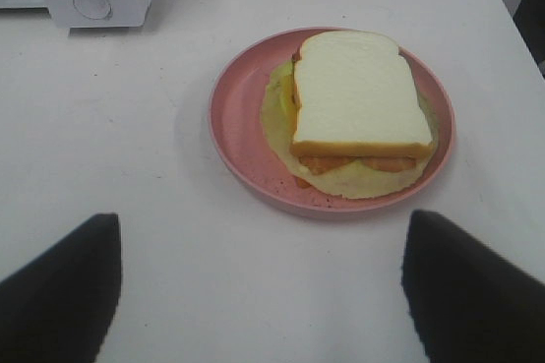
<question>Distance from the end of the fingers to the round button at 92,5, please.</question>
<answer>43.8 cm.</answer>
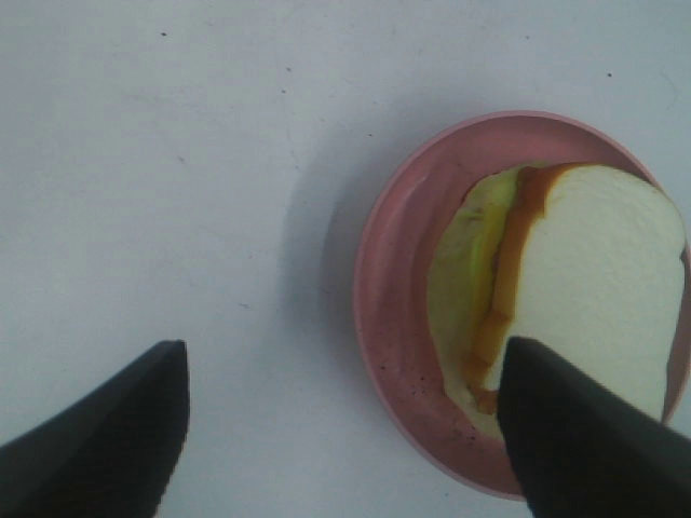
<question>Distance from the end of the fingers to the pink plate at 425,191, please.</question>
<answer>20.0 cm.</answer>
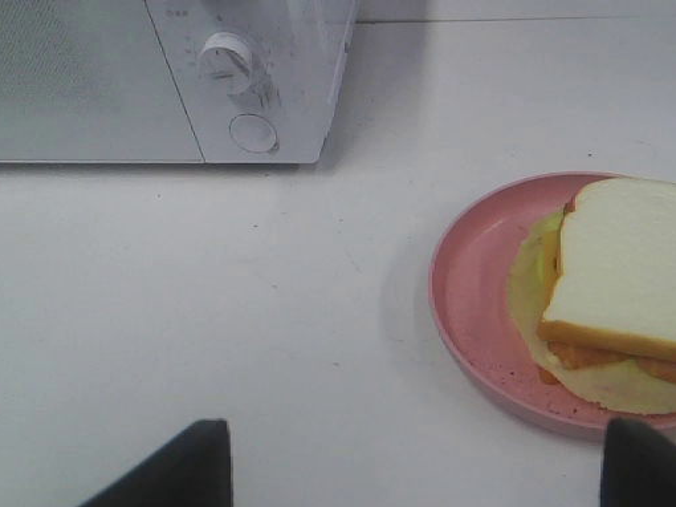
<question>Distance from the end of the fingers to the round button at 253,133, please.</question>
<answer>43.2 cm.</answer>
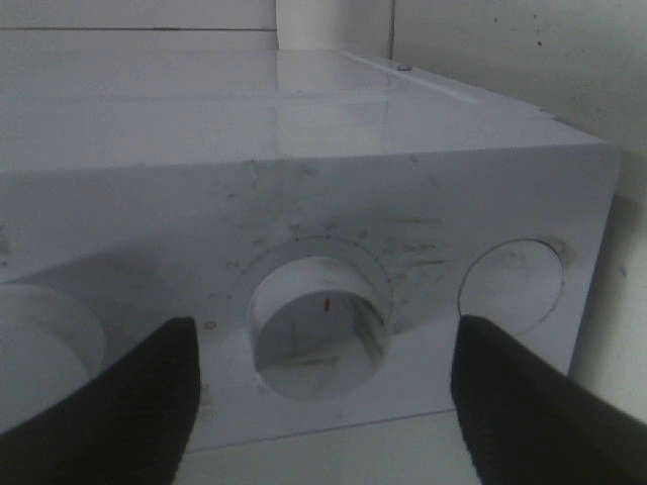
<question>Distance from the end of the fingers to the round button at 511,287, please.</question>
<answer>6.9 cm.</answer>
